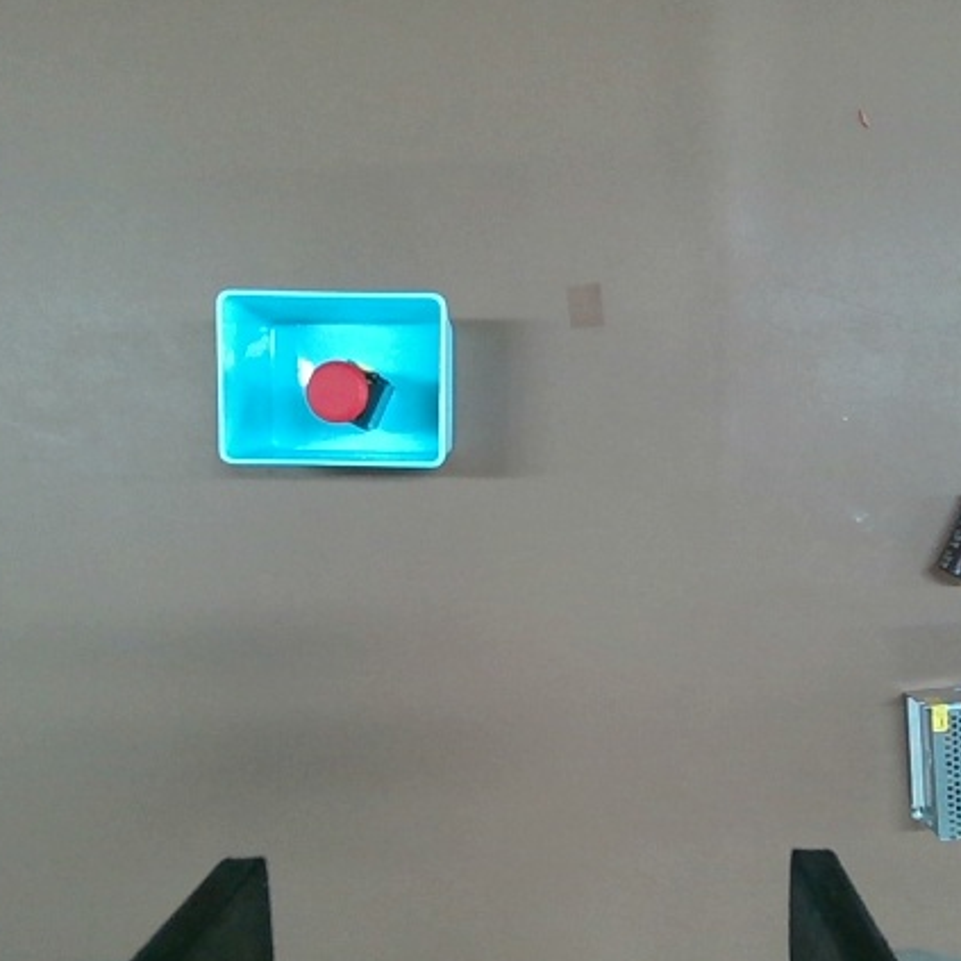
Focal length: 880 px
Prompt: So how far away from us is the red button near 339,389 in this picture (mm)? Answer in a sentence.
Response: The distance from the camera to the red button near 339,389 is 544 mm.

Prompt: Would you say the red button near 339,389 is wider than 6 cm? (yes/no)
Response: no

